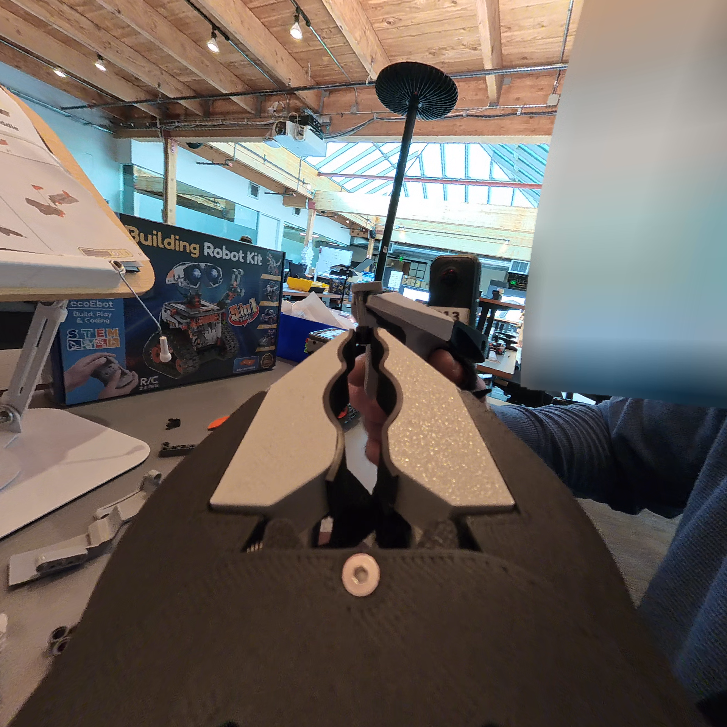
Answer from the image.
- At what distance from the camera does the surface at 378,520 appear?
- It's 25cm away.
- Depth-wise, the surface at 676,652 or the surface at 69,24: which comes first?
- The surface at 676,652 is in front.
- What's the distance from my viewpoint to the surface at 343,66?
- It's 384cm away.
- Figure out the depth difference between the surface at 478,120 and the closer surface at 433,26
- Around 69cm deeper.
